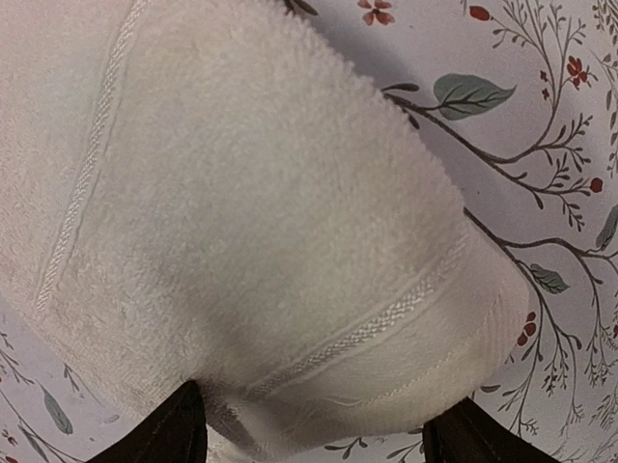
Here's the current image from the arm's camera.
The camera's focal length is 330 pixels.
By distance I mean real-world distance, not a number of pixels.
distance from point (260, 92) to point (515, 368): 14.0 cm
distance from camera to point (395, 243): 8.6 cm
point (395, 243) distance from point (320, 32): 6.1 cm
